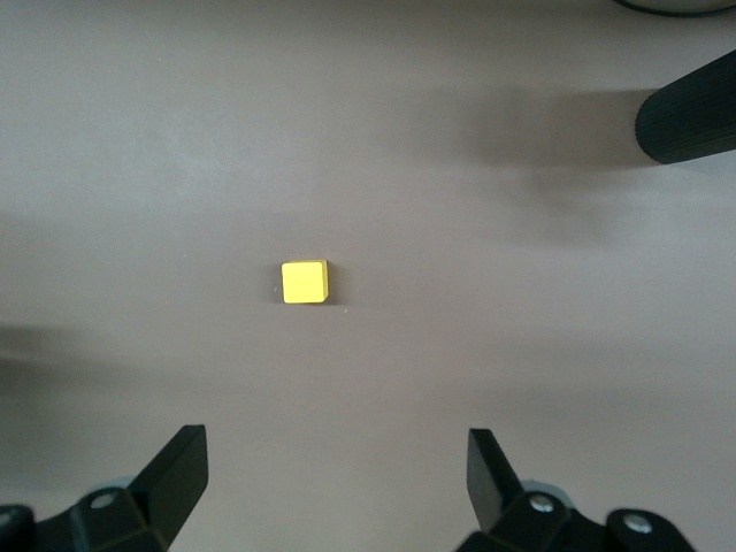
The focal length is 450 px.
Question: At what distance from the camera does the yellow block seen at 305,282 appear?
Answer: The yellow block seen at 305,282 sits about 54.4 cm away.

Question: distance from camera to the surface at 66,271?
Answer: Roughly 60.4 cm.

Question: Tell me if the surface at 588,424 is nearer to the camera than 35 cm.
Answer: Nope

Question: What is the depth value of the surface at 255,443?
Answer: 62.4 cm or so.

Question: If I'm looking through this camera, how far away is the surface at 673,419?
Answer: Roughly 60.3 cm from the viewpoint.

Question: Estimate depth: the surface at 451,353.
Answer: Roughly 60.2 cm.

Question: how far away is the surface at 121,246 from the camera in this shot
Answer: Depth: 59.8 cm.

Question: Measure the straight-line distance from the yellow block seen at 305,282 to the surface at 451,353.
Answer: roughly 22.0 cm

